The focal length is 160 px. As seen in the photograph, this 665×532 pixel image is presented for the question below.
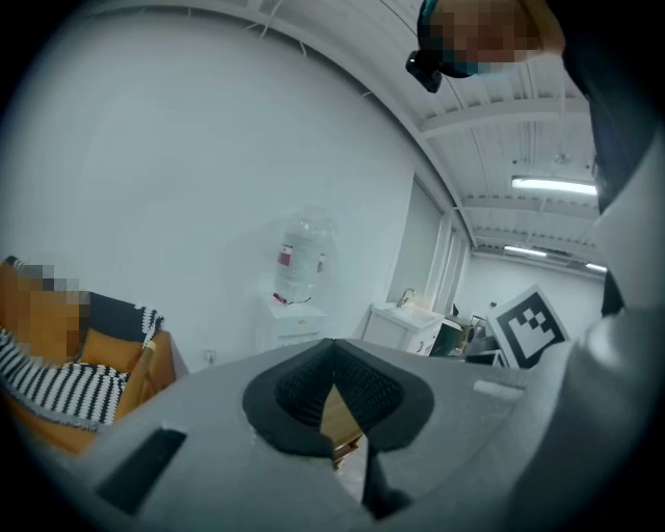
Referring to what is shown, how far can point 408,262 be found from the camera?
213.2cm

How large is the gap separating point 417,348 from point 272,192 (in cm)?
177.7

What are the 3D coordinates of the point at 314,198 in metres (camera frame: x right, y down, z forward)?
(-0.127, -0.435, 1.003)

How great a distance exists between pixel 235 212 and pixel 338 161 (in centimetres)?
80.7

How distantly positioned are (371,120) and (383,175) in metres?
0.569

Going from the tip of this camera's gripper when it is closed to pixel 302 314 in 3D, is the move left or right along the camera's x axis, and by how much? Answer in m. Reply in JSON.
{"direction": "left", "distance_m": 0.163}

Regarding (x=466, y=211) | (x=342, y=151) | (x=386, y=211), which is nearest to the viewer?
(x=342, y=151)

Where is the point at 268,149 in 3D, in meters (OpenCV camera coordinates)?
(-0.386, -0.687, 0.777)

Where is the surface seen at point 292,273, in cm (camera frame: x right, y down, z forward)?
(-20.1, 4.9, 76.0)

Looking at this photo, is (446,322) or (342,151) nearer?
(342,151)

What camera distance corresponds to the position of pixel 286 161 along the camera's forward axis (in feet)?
2.791

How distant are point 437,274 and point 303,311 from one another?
2.968 metres

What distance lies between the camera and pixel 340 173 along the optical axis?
3.544 ft

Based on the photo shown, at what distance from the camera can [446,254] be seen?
280.6 centimetres

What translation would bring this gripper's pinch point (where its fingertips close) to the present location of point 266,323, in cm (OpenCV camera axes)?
(-35.8, 26.1, 64.8)

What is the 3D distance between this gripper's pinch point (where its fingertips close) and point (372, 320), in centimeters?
152.4

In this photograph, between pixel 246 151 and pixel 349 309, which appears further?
pixel 349 309

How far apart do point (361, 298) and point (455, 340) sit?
190.7 centimetres

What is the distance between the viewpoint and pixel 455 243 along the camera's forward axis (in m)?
3.333

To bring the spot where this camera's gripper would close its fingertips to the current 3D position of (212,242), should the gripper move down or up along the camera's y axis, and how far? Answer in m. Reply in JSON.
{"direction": "up", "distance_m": 0.167}

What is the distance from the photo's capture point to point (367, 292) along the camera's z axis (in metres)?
1.461

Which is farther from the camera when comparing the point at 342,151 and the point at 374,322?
the point at 374,322

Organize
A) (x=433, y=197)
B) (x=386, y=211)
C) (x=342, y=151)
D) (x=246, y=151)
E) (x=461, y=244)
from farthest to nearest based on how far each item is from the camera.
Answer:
1. (x=461, y=244)
2. (x=433, y=197)
3. (x=386, y=211)
4. (x=342, y=151)
5. (x=246, y=151)

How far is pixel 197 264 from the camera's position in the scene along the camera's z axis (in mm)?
687

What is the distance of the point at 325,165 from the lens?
3.292 feet

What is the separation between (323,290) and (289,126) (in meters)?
1.170

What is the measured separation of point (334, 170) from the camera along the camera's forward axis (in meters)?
1.048
